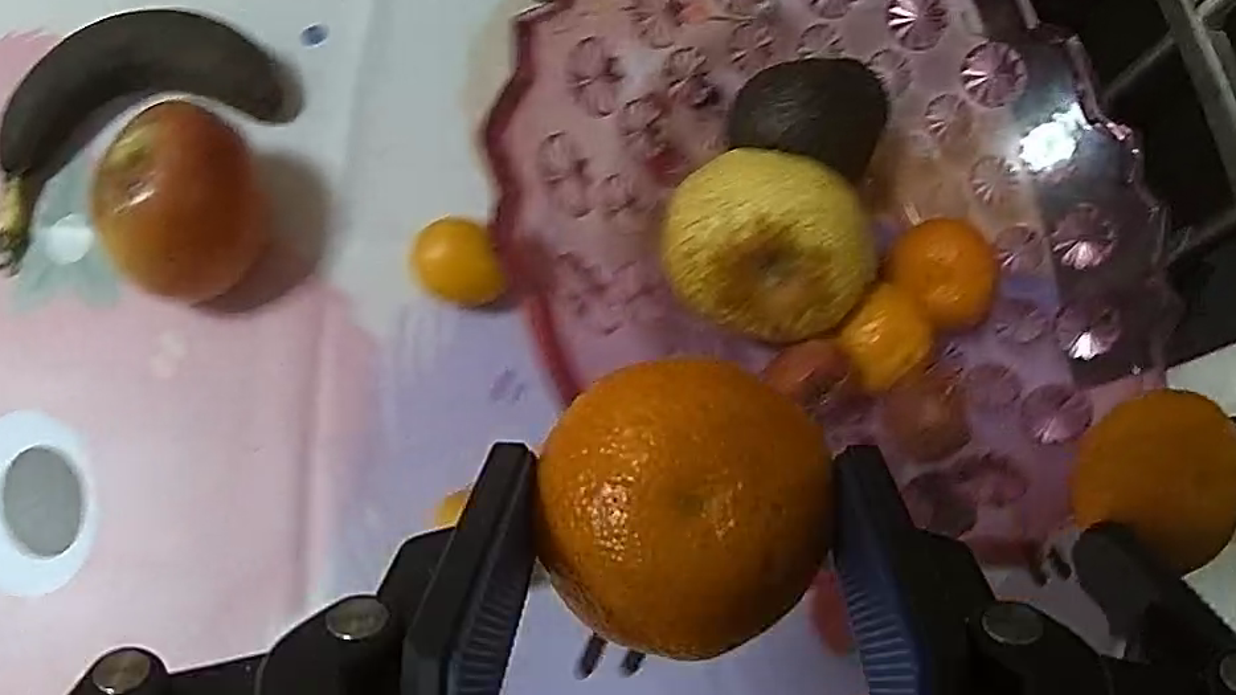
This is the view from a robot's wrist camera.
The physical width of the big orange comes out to 0.041 metres.
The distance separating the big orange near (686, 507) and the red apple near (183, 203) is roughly 0.207 metres.
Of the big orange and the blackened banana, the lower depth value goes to the big orange.
